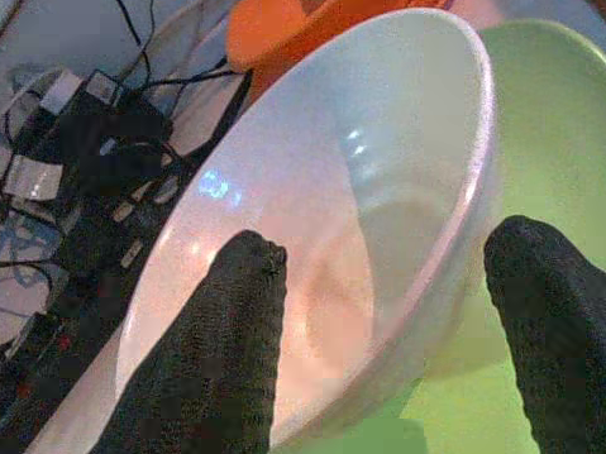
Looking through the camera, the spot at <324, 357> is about 19 cm away.
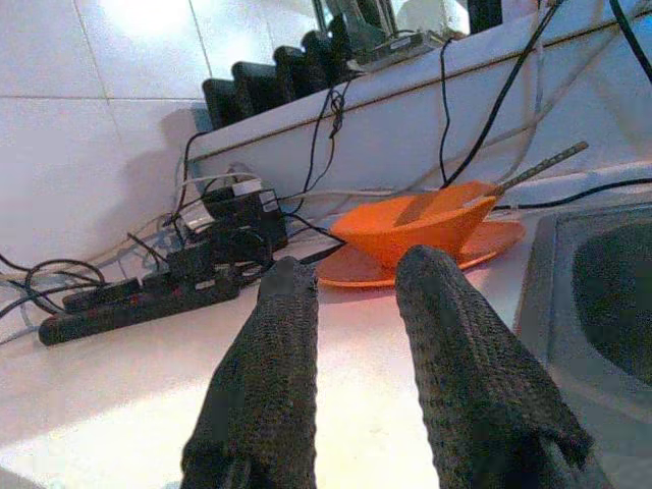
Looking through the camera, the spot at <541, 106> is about 50 cm away.
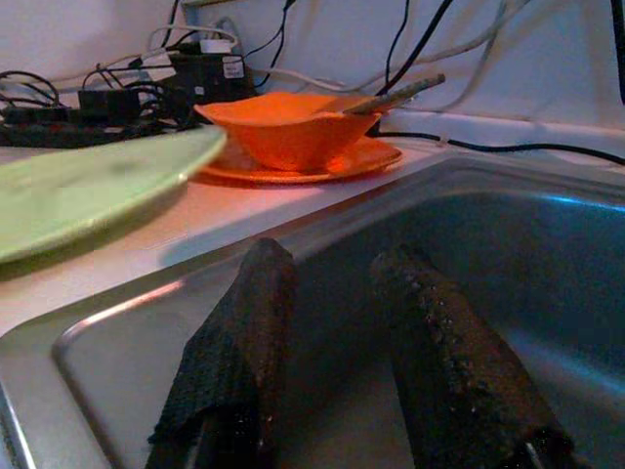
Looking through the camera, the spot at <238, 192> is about 35 cm away.
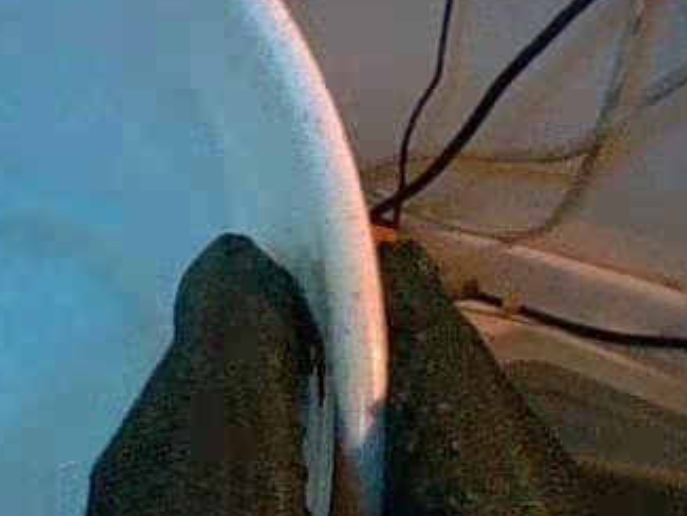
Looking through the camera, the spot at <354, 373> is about 7 cm away.
